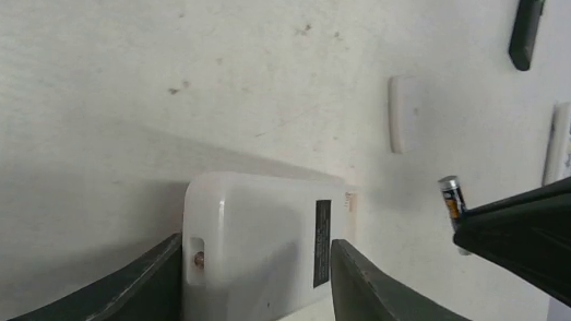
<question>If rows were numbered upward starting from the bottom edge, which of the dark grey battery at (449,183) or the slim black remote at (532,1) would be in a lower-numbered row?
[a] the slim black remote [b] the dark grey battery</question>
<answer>b</answer>
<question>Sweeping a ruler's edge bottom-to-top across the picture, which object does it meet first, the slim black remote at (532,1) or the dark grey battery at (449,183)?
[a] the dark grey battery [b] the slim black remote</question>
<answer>a</answer>
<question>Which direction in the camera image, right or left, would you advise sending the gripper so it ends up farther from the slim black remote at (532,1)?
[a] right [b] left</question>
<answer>b</answer>
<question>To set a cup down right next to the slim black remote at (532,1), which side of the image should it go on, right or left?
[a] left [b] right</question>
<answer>b</answer>
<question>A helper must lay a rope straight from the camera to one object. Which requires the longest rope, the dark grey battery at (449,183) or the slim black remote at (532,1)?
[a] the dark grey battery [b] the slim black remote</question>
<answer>b</answer>
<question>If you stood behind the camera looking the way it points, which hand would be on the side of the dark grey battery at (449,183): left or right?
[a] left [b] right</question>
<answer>b</answer>
